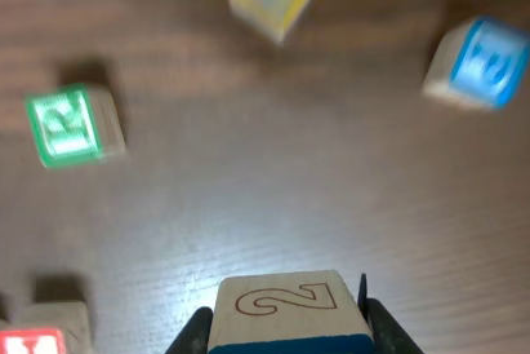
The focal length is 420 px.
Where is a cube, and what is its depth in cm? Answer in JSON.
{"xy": [72, 114], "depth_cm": 18.3}
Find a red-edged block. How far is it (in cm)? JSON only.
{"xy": [30, 346], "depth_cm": 20.0}
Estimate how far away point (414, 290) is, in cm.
23.5
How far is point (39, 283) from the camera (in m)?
0.226
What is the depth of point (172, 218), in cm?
22.3
